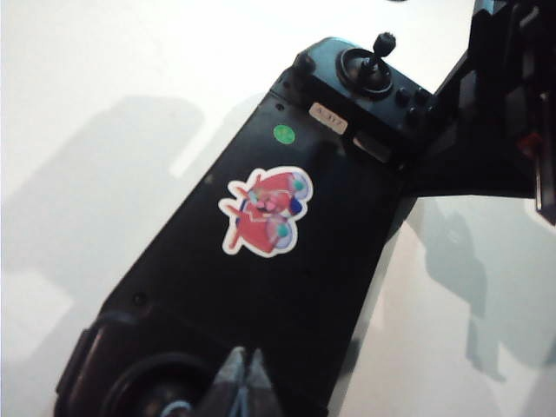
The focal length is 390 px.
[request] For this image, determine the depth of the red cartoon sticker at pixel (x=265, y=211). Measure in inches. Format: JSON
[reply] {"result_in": 6.1}
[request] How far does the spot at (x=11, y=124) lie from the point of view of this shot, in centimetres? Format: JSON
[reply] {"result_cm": 15.3}
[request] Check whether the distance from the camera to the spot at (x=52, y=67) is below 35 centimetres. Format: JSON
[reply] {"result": true}
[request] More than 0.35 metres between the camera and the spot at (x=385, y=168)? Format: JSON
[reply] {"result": false}
